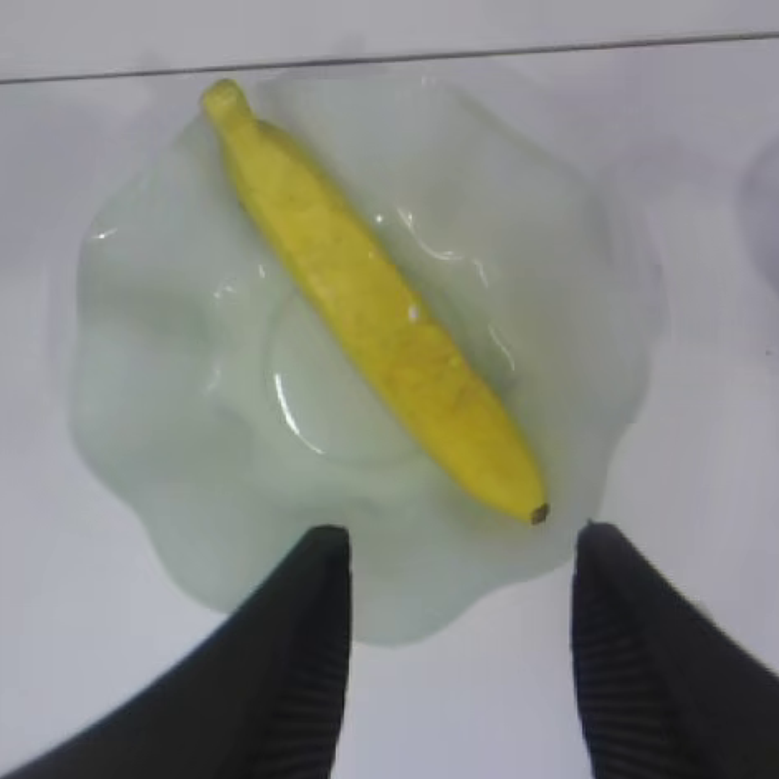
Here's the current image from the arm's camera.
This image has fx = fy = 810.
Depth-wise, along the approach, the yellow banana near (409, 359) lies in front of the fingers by 19.8 cm.
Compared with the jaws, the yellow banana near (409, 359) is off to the left.
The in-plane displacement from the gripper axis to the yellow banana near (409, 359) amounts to 1.9 cm to the left and 3.8 cm down.
